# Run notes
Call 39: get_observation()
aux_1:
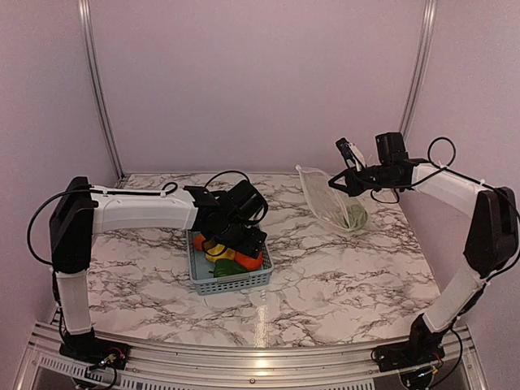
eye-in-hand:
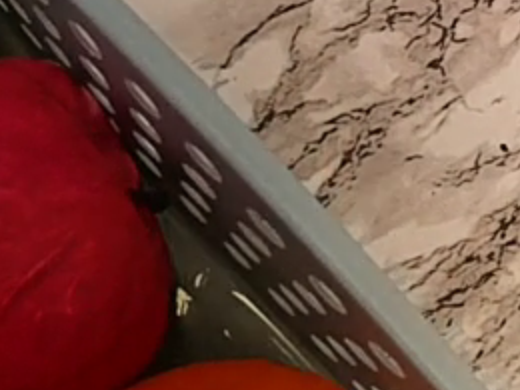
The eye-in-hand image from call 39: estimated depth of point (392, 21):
19.3 centimeters
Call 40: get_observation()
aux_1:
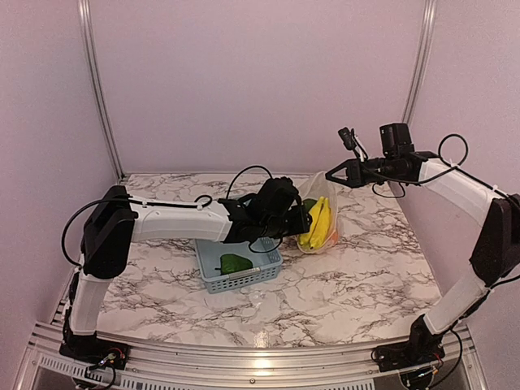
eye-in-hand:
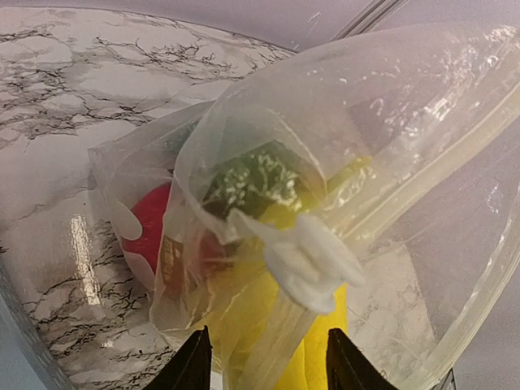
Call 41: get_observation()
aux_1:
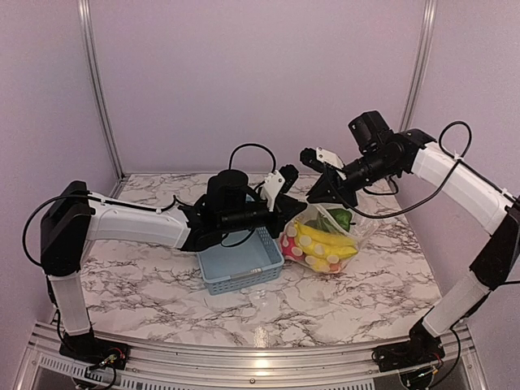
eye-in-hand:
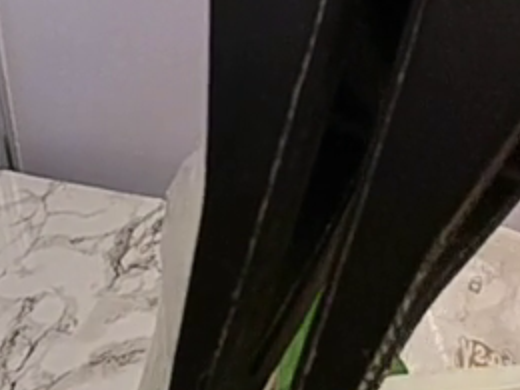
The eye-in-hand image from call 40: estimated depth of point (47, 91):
19.9 centimeters
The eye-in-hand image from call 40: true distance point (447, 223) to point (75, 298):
55.8 centimeters
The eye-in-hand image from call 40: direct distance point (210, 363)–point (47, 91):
28.1 centimeters
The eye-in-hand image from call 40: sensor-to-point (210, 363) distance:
9.0 centimeters
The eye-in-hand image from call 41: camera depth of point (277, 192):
7.7 centimeters
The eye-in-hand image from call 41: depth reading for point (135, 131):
67.4 centimeters
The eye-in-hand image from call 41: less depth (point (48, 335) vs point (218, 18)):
point (218, 18)
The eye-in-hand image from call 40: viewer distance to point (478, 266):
40.0 centimeters
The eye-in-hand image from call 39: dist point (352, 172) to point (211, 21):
5.9 centimeters
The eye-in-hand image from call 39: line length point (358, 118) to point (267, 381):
9.1 centimeters
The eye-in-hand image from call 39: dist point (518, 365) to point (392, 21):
10.7 centimeters
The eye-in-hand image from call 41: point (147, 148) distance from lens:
67.9 centimeters
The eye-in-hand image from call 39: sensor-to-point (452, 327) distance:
18.1 centimeters
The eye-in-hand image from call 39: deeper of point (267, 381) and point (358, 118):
point (358, 118)
